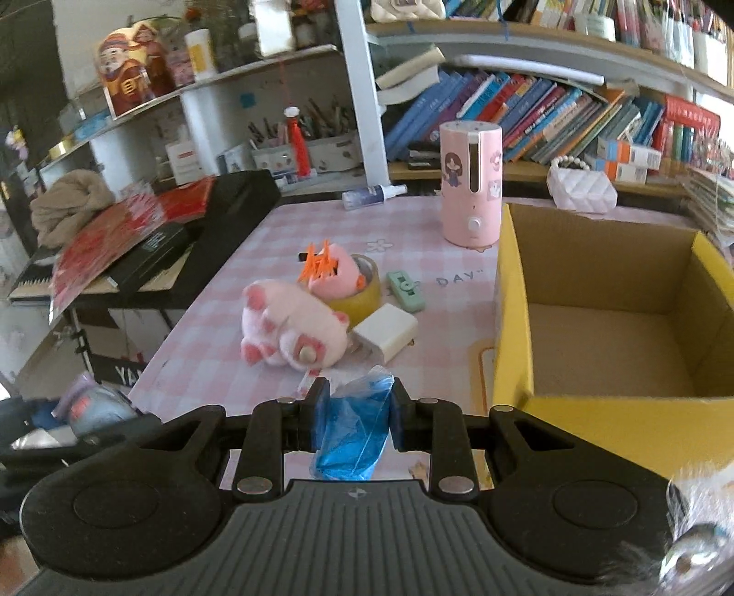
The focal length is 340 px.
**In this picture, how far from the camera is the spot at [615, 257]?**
about 27.6 cm

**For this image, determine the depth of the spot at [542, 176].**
about 55.1 cm

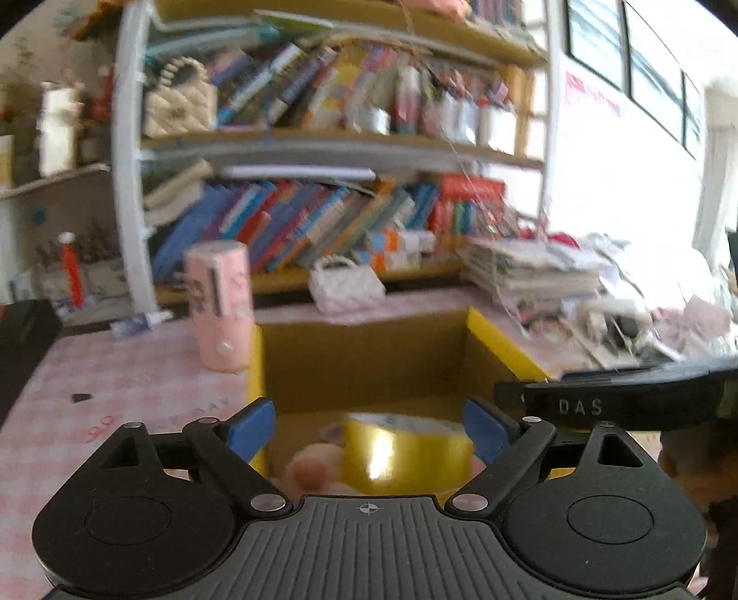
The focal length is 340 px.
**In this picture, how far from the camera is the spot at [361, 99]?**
about 60.8 cm

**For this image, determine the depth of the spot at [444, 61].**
about 63.2 cm

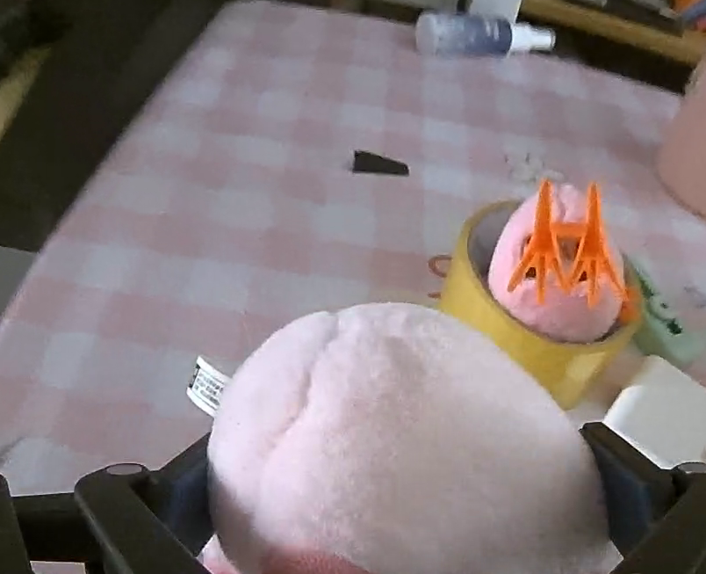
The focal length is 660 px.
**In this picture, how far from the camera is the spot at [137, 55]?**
about 36.3 cm

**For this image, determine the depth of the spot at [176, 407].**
about 24.2 cm

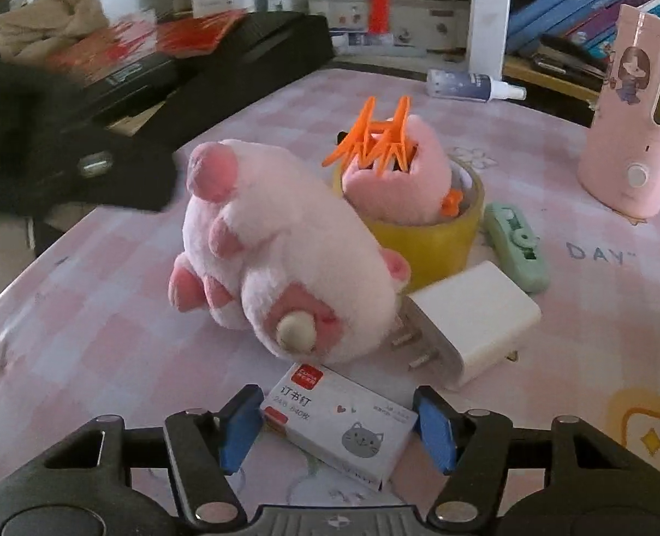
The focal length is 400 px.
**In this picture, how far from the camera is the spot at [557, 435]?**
about 7.4 cm

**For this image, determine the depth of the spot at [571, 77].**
about 39.9 cm

